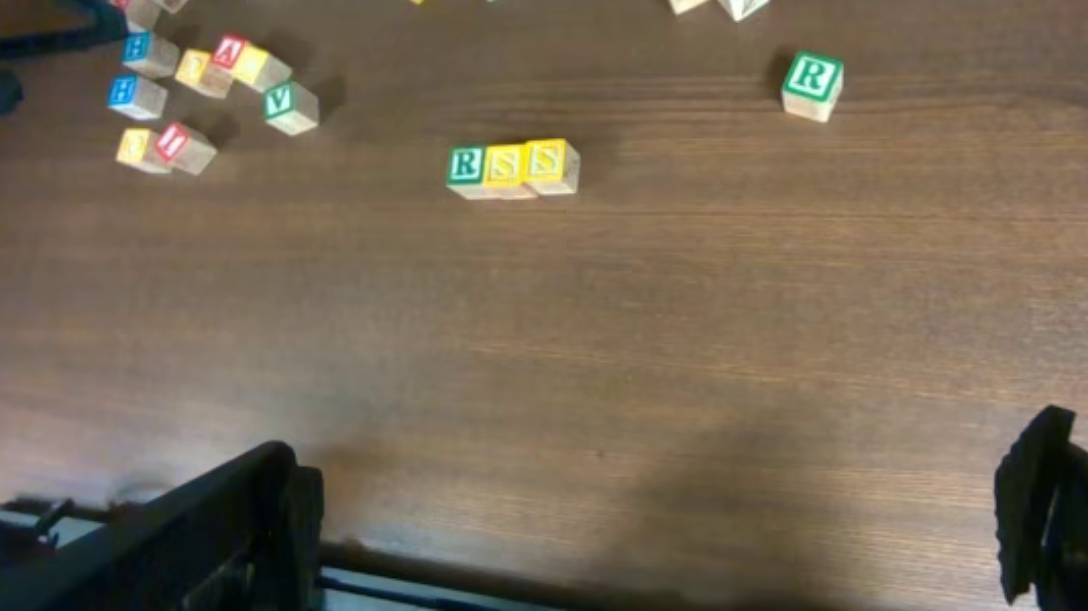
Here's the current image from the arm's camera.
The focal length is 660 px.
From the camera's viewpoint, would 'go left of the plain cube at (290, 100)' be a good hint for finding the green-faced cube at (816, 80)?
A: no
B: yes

A: no

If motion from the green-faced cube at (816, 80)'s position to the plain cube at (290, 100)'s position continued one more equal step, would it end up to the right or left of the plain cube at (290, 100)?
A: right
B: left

B: left

